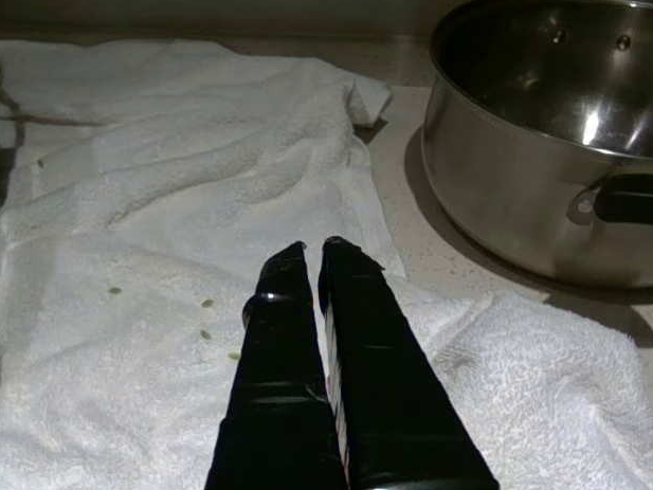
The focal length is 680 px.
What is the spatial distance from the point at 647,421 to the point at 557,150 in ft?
0.504

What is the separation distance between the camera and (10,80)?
2.024 ft

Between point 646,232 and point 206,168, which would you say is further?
point 206,168

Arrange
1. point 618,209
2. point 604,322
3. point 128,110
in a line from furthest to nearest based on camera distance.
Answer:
point 128,110 → point 604,322 → point 618,209

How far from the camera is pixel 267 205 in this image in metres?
0.496

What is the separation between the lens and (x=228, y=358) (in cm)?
37.7

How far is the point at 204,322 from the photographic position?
0.396m

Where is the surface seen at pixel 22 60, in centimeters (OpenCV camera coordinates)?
(-28.8, -17.3, 64.0)

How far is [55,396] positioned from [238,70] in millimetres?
359

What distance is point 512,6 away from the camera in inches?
20.95

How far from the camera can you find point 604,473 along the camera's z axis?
0.274 meters

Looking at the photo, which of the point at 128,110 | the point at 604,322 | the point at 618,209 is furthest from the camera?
the point at 128,110

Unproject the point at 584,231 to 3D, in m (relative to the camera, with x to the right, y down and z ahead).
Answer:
(0.147, -0.006, 0.405)

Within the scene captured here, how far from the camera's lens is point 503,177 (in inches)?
16.35

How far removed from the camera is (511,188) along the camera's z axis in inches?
16.28

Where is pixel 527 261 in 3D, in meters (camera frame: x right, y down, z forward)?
(0.125, 0.012, 0.440)

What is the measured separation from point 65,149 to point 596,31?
419 mm

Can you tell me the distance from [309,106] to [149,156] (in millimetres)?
139

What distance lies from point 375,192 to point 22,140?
29.4 cm

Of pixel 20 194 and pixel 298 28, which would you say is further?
pixel 298 28

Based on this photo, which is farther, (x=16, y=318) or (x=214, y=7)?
(x=214, y=7)

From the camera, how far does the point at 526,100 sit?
1.811ft

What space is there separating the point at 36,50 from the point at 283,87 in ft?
0.840
